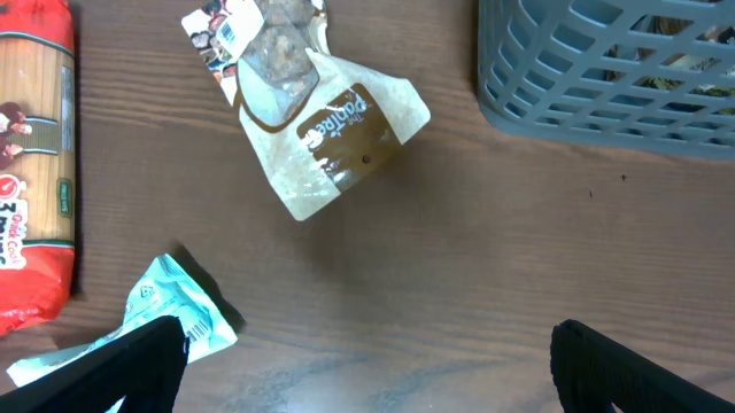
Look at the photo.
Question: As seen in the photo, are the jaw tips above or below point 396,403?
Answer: above

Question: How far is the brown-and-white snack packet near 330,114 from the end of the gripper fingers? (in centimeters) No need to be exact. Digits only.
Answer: 24

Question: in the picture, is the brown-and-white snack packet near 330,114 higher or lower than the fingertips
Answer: higher

